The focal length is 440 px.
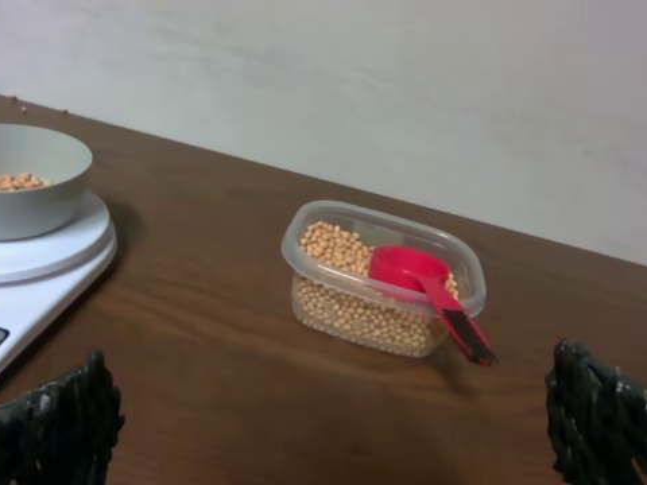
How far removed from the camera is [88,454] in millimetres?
87

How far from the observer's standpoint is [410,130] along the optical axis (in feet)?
1.869

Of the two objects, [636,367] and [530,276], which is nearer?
[636,367]

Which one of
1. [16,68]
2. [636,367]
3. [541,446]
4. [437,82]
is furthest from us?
[16,68]

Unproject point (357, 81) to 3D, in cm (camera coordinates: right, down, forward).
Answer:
(4.3, -20.3, 54.8)

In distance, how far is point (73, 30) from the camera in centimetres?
56.2

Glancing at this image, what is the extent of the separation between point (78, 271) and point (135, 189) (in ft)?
0.630

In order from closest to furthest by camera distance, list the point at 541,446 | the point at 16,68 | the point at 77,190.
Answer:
the point at 541,446
the point at 77,190
the point at 16,68

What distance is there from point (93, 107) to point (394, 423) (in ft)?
1.898

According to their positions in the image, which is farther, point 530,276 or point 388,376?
point 530,276

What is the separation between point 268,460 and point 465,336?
0.454 ft

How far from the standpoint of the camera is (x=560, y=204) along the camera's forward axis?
592mm

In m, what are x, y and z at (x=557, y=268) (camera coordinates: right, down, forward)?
(0.289, 0.032, 0.537)

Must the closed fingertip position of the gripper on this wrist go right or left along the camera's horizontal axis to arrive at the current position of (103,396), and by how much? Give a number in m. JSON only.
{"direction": "left", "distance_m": 0.046}

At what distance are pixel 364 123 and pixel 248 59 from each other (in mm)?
168

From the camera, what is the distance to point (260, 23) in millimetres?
529

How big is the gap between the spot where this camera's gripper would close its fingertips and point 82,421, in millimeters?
48

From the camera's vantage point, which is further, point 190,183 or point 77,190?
point 190,183

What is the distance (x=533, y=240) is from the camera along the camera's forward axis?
596mm

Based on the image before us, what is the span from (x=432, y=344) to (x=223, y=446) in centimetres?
17.1

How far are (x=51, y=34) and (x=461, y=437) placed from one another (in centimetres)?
66.4

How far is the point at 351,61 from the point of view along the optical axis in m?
0.537

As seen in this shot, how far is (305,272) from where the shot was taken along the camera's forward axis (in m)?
0.310

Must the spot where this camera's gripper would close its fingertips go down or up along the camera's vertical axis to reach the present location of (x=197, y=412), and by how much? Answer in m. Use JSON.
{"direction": "down", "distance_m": 0.072}

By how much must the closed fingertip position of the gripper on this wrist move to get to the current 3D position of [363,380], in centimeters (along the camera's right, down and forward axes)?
(2.9, 6.7, 22.8)

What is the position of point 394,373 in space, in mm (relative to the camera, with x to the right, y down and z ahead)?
(54, 100, 334)

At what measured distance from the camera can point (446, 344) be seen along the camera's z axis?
1.234 feet
